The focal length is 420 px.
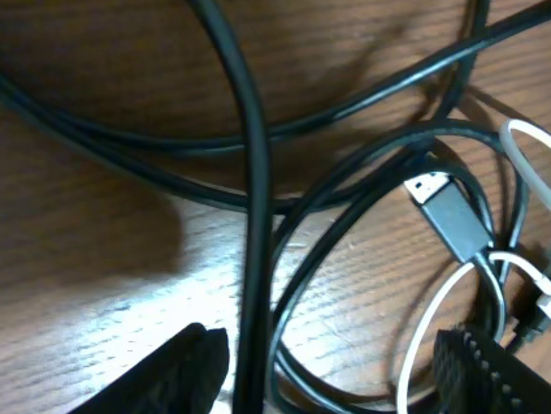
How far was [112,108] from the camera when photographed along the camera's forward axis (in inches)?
4.00

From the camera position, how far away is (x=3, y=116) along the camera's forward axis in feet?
0.317

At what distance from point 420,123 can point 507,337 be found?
0.105m

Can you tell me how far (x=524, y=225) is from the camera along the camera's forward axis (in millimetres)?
152

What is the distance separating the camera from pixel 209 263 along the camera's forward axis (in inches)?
4.68

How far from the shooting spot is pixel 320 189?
117mm

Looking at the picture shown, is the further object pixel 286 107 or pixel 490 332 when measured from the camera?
pixel 490 332

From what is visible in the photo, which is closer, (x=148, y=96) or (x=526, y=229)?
(x=148, y=96)

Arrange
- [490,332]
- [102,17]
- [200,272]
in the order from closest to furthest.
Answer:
[102,17]
[200,272]
[490,332]

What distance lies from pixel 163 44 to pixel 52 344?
78 millimetres

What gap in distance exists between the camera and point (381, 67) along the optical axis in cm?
11.7

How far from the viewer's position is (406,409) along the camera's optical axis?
148 mm

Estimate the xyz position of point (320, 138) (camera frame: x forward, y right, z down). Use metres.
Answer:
(0.118, 0.013, -0.019)

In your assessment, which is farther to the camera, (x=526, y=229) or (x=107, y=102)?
(x=526, y=229)

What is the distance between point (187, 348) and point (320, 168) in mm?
62

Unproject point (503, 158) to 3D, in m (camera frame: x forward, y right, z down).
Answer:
(0.140, 0.081, -0.017)

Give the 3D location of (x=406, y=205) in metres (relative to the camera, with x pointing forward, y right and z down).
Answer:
(0.133, 0.042, -0.001)

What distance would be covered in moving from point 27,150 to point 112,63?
0.026m

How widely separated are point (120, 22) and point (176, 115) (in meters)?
0.023

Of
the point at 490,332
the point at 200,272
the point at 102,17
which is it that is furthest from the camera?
the point at 490,332

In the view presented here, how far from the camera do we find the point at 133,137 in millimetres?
103

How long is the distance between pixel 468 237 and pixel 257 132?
81 millimetres

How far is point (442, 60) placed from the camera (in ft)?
0.379
